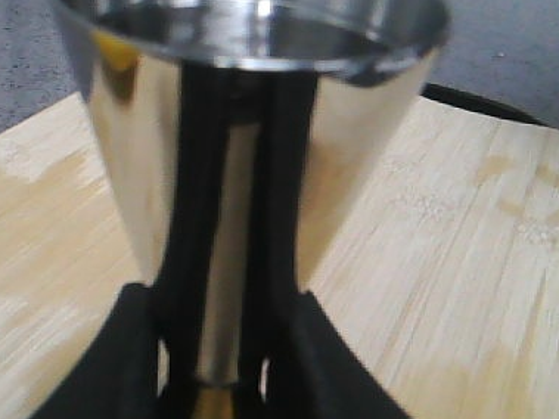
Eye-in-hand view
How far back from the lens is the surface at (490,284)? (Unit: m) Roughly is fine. 0.23m
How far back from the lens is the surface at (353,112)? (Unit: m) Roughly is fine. 0.07m
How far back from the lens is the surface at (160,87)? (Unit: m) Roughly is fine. 0.07m
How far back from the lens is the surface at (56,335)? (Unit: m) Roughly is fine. 0.19m
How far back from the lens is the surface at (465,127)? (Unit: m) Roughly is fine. 0.31m
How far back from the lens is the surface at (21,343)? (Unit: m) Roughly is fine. 0.19m
